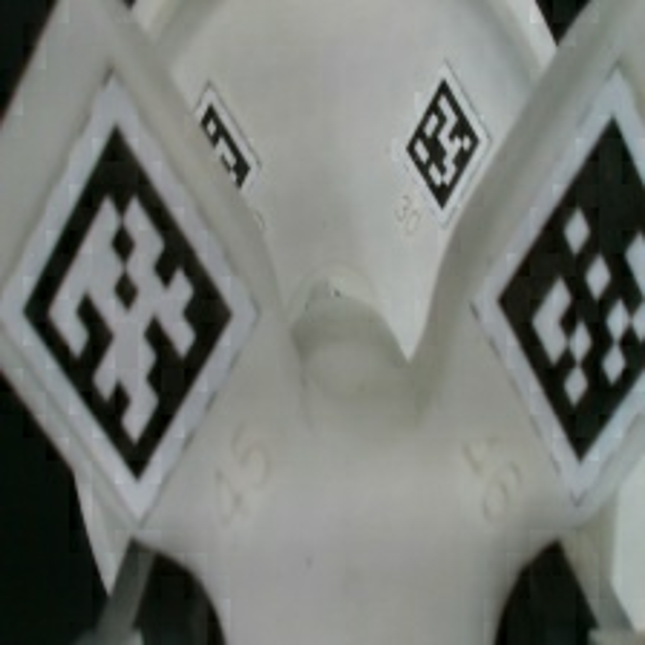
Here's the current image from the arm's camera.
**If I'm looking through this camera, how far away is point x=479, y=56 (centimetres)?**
17 centimetres.

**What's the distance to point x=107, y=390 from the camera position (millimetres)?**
61 millimetres.

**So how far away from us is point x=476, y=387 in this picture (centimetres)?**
6 centimetres.

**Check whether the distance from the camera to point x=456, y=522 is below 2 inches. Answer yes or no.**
No.

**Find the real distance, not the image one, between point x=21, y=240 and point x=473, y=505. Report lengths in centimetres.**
6 centimetres.

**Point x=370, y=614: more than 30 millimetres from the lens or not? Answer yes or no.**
Yes.

